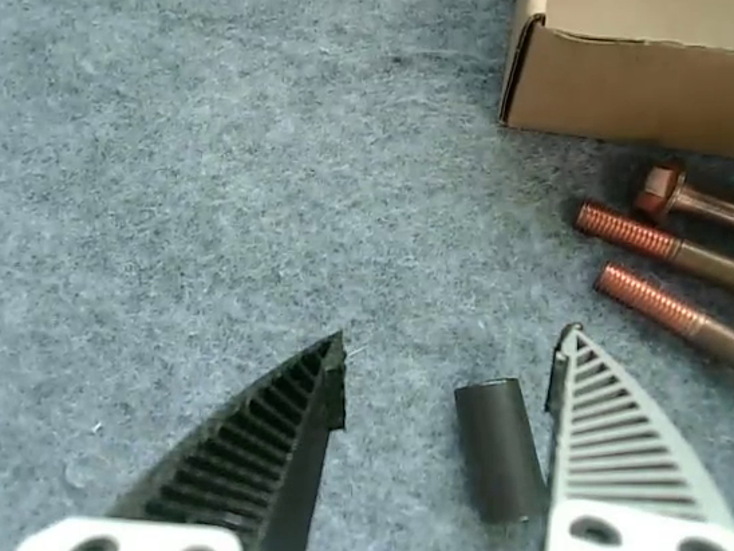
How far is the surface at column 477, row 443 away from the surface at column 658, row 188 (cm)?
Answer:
8.7 cm
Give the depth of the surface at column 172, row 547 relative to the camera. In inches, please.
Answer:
2.9 in
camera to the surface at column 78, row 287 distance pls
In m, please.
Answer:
0.193 m
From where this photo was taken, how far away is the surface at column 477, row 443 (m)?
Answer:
0.156 m
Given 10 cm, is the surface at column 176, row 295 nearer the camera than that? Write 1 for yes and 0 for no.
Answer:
0
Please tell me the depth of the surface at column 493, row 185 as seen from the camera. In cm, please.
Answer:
18.9 cm
